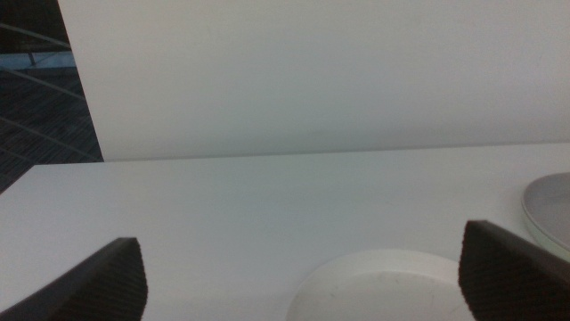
Is the white bowl at (383, 285) further back in the scene than the spot at (259, 98)? -> Nope
Give me the range from the camera to the grey bowl at (551, 209). Tell me briefly. -> 0.445 m or so.
Determine whether the spot at (463, 247) is located at a distance greater than 0.07 m from the camera. -> Yep
What's the distance to the spot at (325, 234) from the camera position? Tell me briefly. -> Somewhere near 0.420 m.
I want to know how far the spot at (298, 26) is from the camera. Answer in a sentence. -> The spot at (298, 26) sits about 0.544 m away.
Camera-to-spot at (407, 86) range? Answer in a sentence. -> The spot at (407, 86) sits about 0.591 m away.
Along the viewing direction, how far away is the spot at (297, 111)? Answer in a sentence. -> That's 0.603 m.
